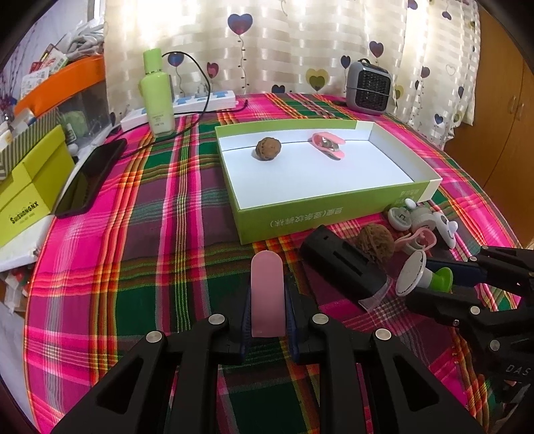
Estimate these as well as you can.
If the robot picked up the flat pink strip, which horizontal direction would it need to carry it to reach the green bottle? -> Left.
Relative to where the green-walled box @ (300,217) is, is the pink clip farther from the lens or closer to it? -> Farther.
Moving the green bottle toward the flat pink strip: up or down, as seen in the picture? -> Down.
